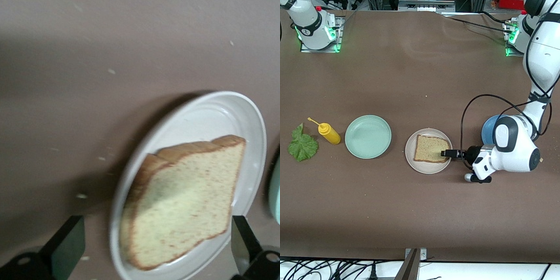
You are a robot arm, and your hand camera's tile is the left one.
range to the bread located at [185, 201]:
22.5 cm
the plate located at [251, 116] offset from the gripper tips along pointing direction:
11.4 cm
lateral move to align with the bread located at [185, 201]:
2.0 cm right
planar TCP move to the plate located at [251, 116]:
9.2 cm right, 6.1 cm up
